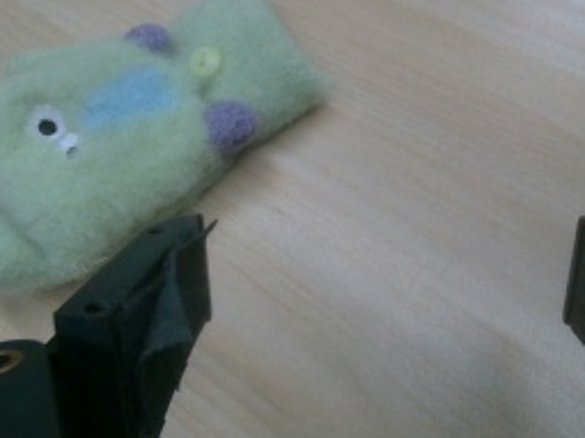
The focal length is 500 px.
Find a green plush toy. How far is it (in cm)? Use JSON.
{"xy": [86, 147], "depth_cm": 13.2}
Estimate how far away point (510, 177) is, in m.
0.15
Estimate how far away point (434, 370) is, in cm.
12.3
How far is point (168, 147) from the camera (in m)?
0.13
